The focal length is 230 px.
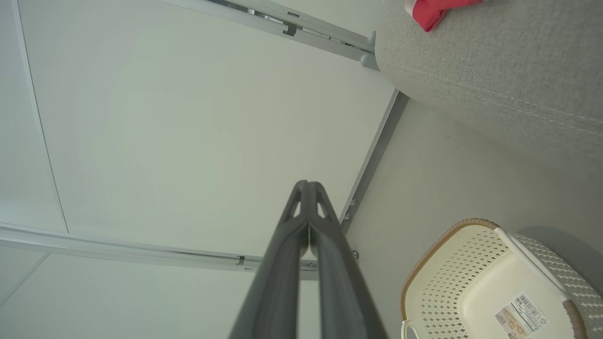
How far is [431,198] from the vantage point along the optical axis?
663 mm

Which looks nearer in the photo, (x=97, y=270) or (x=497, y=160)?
(x=497, y=160)

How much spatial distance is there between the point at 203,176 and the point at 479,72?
0.888 metres

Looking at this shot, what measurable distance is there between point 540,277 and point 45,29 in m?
1.220

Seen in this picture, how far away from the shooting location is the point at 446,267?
465mm

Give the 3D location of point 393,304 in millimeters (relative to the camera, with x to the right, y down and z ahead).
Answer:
(300, 435, 738)

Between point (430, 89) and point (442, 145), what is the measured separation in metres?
0.429

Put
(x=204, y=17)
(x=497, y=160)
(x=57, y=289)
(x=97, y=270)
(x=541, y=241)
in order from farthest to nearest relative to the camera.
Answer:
1. (x=97, y=270)
2. (x=57, y=289)
3. (x=204, y=17)
4. (x=497, y=160)
5. (x=541, y=241)

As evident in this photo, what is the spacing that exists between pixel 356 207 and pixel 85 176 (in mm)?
1110

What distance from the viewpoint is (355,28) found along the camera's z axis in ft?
2.336

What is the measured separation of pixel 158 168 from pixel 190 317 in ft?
1.781

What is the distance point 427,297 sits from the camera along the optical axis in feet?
1.618

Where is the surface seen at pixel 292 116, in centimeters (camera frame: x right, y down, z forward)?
(-2.9, -19.1, 82.9)

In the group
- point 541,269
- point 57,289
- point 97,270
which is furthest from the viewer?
point 97,270

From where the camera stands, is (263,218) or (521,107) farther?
(263,218)

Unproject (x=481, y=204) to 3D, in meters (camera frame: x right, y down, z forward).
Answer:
(0.413, 0.080, 0.520)

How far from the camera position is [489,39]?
0.193 metres

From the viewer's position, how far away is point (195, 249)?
1070mm

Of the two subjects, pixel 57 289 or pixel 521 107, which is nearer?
pixel 521 107

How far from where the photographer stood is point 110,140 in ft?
2.615

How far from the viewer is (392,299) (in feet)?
2.454

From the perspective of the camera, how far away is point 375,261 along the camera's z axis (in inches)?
34.39

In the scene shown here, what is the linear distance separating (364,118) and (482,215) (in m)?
0.485
